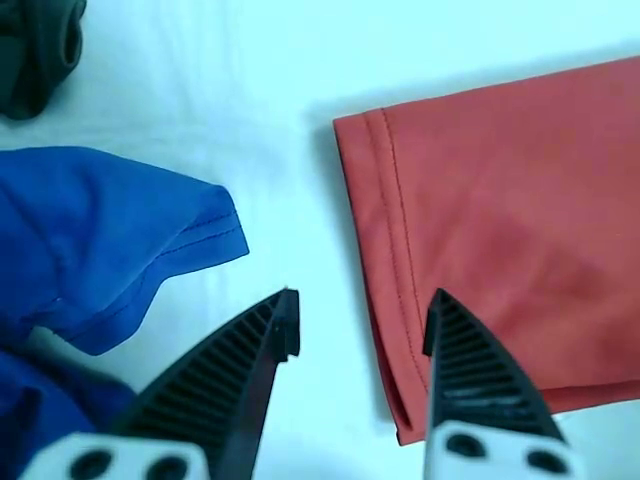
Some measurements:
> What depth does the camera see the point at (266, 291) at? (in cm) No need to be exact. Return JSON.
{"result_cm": 20}
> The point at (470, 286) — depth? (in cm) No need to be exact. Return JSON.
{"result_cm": 19}
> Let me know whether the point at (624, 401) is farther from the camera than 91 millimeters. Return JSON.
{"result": true}
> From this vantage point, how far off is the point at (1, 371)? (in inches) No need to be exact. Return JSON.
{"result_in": 6}
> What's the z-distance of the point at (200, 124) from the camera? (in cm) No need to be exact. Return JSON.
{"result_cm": 17}
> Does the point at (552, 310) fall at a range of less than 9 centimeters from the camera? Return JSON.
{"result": false}
